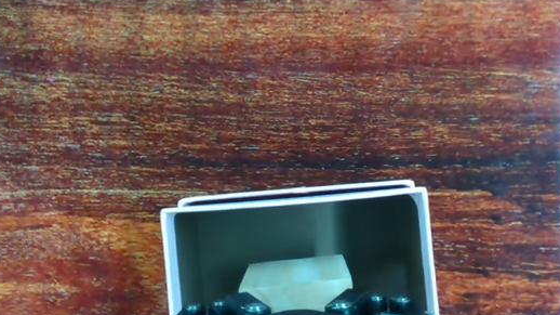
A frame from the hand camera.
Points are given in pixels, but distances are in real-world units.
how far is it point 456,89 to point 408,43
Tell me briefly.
Best guess: 1.9 in.
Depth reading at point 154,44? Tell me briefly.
It's roughly 14.3 in from the lens.
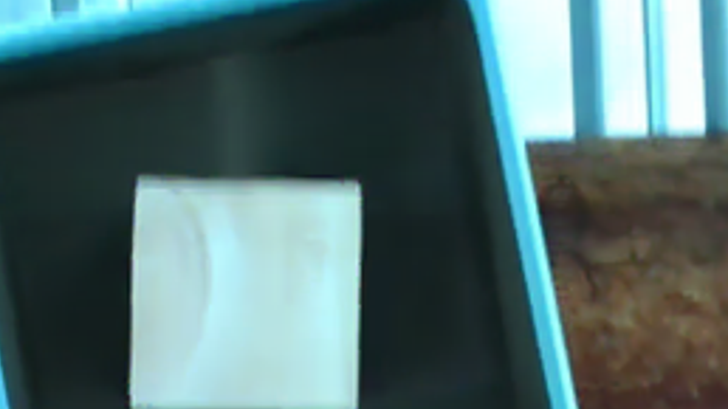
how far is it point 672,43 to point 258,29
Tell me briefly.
Best guess: 5.1 in.
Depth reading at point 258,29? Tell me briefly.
It's roughly 15.3 in from the lens.
